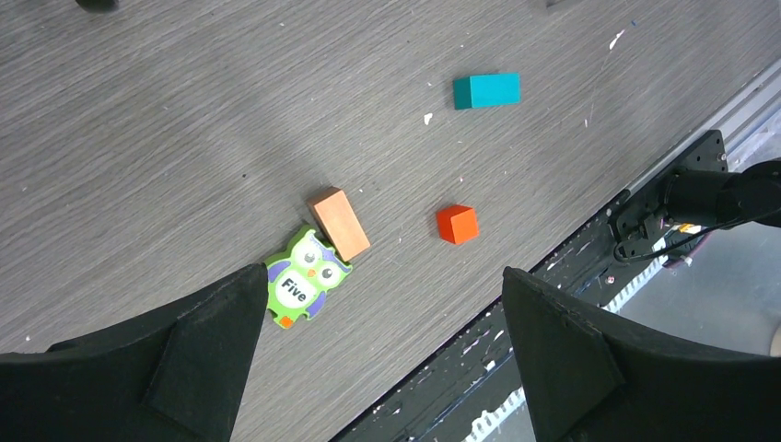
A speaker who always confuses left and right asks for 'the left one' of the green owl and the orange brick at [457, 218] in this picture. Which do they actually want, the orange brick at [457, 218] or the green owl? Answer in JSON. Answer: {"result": "the orange brick"}
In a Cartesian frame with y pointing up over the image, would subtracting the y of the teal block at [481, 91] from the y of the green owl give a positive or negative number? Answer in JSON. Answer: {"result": "negative"}
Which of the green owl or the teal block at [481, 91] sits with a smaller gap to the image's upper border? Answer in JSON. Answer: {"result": "the teal block"}
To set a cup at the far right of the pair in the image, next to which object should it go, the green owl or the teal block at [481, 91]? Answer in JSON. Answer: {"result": "the teal block"}
